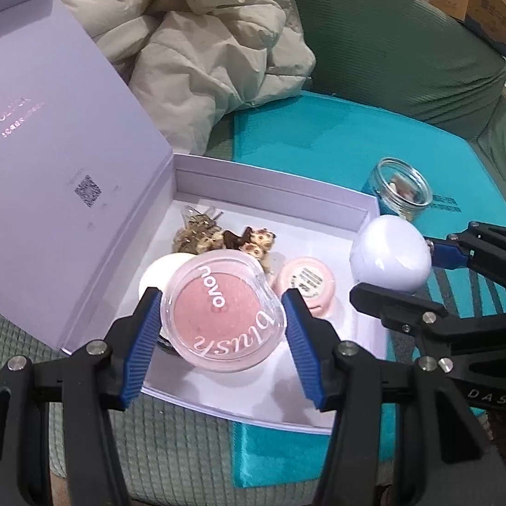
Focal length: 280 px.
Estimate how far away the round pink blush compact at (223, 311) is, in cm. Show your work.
Real size ≈ 4.3 cm
Opposite edges: (169, 341), (270, 286)
Size in the image = sqrt((270 - 169)^2 + (341 - 286)^2) = 115 px
Depth = focal length * real size / size in the image = 280 * 4.3 / 115 = 10.5 cm
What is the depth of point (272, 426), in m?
0.134
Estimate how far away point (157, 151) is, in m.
0.264
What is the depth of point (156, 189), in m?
0.265
